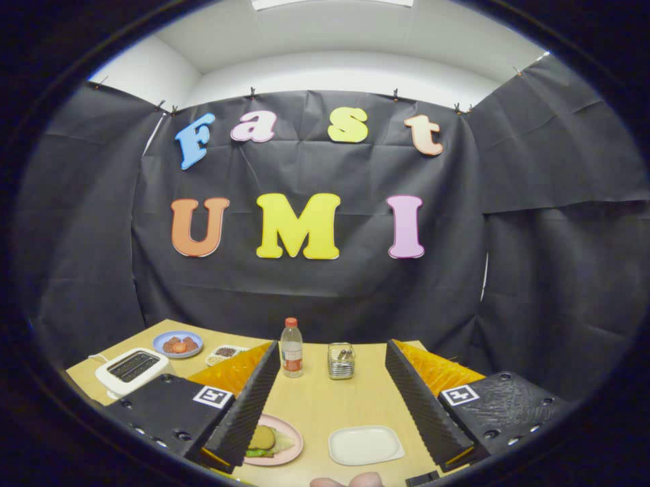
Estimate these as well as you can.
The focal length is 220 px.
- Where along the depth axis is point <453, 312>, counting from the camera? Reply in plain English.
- Depth: 87.8 cm.
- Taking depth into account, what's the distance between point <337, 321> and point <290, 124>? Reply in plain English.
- ~111.5 cm
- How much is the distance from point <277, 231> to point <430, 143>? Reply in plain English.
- Best guess: 91.5 cm.
